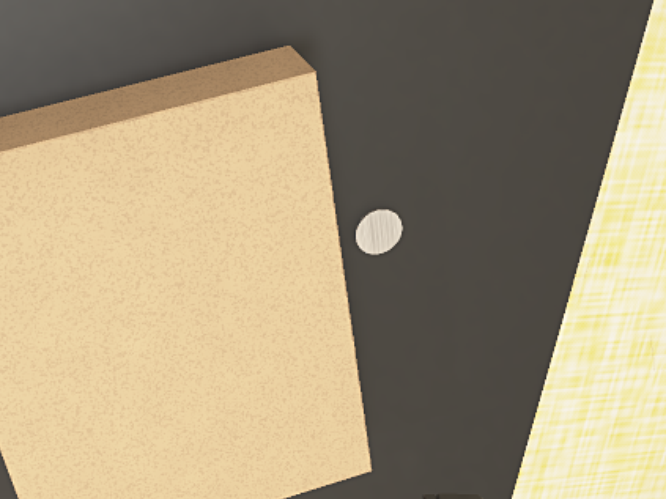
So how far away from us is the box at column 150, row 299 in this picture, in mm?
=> 424 mm
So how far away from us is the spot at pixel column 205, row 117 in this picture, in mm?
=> 396 mm
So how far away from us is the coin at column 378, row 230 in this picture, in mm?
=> 485 mm
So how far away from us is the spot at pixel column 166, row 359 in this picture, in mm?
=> 440 mm
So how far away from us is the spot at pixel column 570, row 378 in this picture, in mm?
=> 572 mm
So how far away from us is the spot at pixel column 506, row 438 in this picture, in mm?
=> 575 mm
